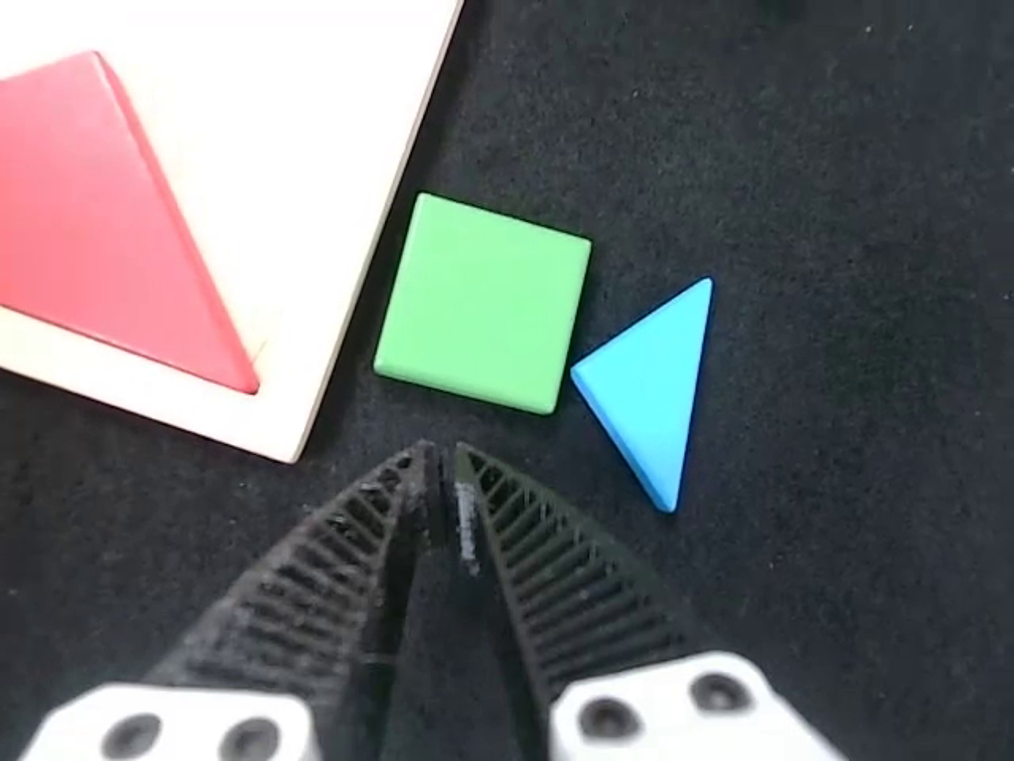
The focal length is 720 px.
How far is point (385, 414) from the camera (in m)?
0.15
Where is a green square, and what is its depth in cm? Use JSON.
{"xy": [487, 286], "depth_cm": 14.4}
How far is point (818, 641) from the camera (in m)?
0.16
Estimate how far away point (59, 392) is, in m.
0.14
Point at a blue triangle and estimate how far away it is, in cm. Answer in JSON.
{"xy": [636, 381], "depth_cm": 14.8}
